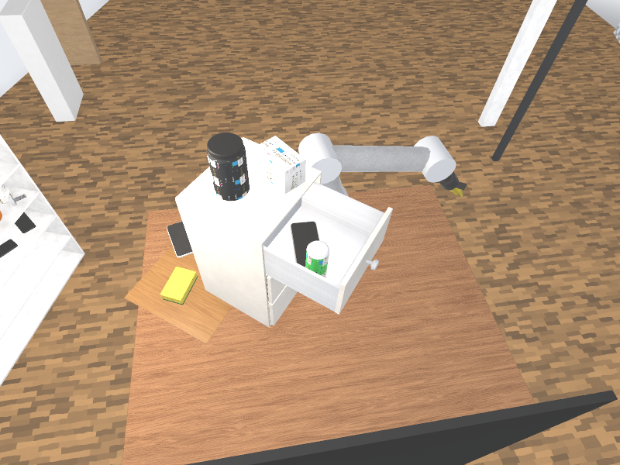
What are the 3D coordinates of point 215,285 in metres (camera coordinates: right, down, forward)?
(-0.295, 0.166, 1.255)

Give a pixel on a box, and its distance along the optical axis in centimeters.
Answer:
(280, 164), 95.8 centimeters

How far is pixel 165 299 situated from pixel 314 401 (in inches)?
22.63

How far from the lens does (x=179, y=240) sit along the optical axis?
1446 mm

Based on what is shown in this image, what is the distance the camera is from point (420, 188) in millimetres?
1669

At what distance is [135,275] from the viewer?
242.2 centimetres

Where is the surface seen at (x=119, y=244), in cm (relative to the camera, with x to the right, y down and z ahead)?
(-121.3, 7.7, 255.4)

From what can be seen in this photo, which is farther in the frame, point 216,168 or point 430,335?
point 430,335

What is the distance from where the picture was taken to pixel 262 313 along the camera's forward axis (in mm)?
1212

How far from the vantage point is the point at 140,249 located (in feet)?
8.330

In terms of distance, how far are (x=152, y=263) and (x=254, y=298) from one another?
46.1 cm

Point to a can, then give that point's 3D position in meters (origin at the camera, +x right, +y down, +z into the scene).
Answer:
[317,257], at (0.017, 0.057, 0.908)

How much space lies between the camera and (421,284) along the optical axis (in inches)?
54.68

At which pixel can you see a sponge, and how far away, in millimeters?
(179, 285), 1306 millimeters

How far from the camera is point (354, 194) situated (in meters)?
1.632

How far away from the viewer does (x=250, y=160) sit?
1075 millimetres

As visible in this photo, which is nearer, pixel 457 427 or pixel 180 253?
pixel 457 427

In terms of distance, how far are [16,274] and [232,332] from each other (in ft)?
5.336

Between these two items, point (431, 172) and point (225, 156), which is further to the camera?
point (431, 172)

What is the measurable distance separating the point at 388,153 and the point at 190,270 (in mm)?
748

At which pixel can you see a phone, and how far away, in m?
(179, 239), 1.448 m
